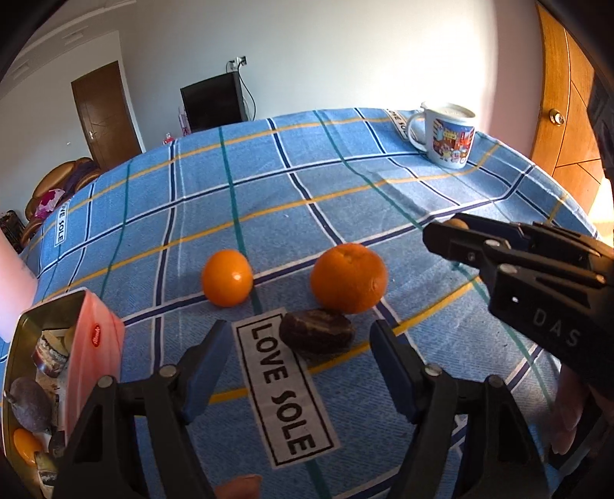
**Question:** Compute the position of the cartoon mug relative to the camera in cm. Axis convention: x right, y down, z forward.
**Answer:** (21.3, -19.9, 24.3)

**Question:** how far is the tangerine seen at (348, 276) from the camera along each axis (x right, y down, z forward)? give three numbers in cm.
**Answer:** (2.7, 0.7, 12.8)

